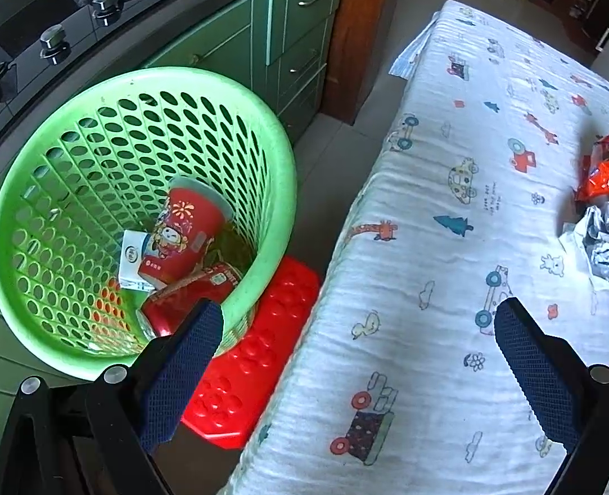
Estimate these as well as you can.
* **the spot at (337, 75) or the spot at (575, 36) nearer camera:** the spot at (337, 75)
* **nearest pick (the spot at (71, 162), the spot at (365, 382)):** the spot at (365, 382)
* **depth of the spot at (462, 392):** 19.0 centimetres
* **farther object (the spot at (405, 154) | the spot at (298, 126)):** the spot at (298, 126)
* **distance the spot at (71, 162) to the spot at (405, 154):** 32.6 centimetres
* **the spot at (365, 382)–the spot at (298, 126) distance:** 106.8 centimetres
